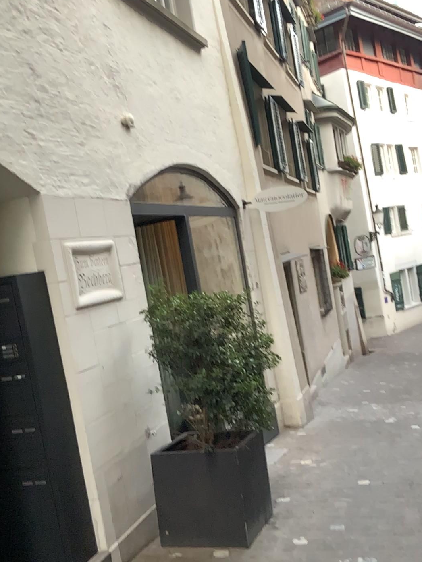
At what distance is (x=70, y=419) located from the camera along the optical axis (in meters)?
3.70

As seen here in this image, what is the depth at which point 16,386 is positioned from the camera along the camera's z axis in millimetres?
3571

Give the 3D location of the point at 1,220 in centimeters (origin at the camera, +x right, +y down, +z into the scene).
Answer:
(-120, -35, 376)

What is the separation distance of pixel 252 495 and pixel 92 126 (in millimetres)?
2657

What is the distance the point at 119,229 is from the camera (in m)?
4.55

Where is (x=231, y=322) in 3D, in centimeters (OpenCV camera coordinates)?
(13, 27, 412)

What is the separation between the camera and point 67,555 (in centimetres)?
360

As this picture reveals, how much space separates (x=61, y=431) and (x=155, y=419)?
1.12m

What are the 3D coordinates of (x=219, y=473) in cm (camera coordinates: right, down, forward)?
(5, 122, 401)

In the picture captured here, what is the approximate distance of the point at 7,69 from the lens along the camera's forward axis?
356cm

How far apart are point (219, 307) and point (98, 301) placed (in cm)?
78

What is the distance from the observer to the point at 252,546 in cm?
388

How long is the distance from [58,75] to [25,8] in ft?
1.33

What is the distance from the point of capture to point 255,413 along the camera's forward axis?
13.2 feet

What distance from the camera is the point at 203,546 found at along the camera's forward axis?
3952mm

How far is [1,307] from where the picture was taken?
141 inches
